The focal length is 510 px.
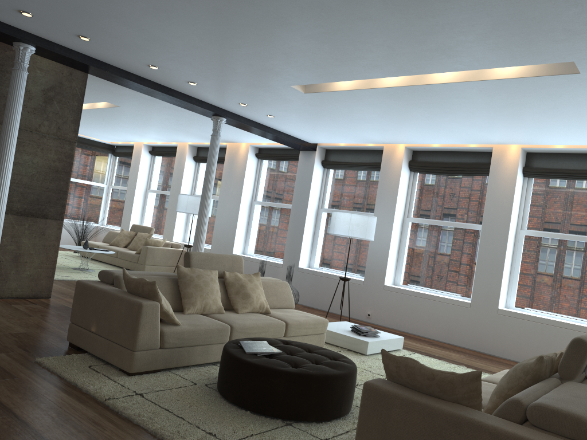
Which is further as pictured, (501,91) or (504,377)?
(501,91)

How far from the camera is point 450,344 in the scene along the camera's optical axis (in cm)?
761

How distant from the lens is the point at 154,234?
12.9m

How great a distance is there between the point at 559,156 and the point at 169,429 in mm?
6541

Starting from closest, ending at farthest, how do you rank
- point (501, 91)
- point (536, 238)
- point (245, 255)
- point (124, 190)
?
1. point (501, 91)
2. point (536, 238)
3. point (245, 255)
4. point (124, 190)

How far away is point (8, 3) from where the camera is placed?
473cm

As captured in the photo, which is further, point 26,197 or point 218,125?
point 218,125

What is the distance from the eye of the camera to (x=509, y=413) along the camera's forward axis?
7.65 ft

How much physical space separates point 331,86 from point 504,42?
236cm

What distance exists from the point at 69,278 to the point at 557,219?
7473mm

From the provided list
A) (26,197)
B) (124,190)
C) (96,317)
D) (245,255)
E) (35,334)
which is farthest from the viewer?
(124,190)

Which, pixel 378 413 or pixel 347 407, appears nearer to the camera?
pixel 378 413

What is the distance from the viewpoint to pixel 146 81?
21.9ft

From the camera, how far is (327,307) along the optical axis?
29.7ft

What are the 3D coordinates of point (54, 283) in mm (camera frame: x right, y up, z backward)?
(-3564, -952, -7571)

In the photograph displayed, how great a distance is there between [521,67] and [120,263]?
28.2ft

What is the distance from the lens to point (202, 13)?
4.28 metres

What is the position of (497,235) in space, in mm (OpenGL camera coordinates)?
(2957, -228, -7355)

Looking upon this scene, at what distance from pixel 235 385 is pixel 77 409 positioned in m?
1.02

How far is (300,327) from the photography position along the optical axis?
5388mm

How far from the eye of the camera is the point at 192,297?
477cm

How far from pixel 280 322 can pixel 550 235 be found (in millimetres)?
4379

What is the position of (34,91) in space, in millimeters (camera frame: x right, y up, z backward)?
(-3064, 1517, -6019)
